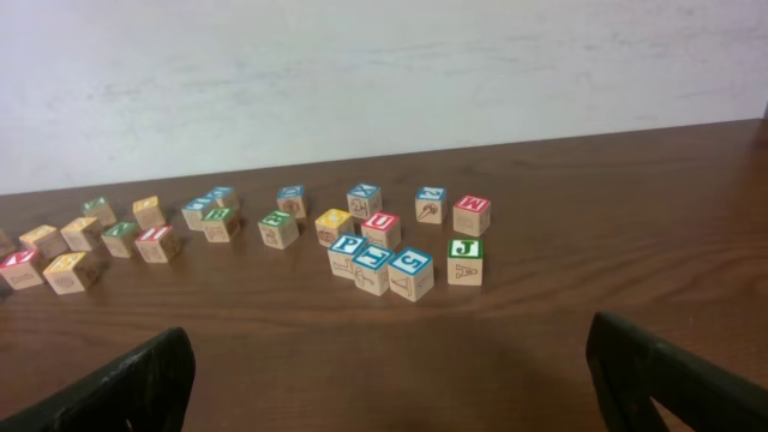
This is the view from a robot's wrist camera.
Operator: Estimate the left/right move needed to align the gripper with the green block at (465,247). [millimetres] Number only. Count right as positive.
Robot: +74
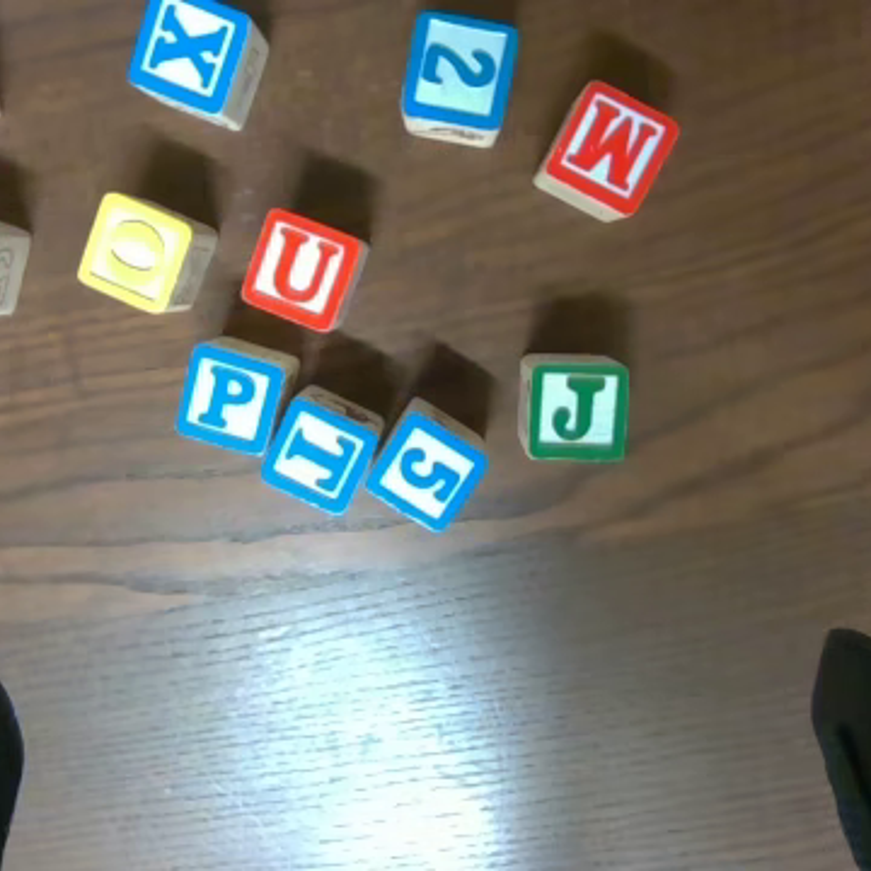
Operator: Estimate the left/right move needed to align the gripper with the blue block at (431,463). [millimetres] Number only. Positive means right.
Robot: +13
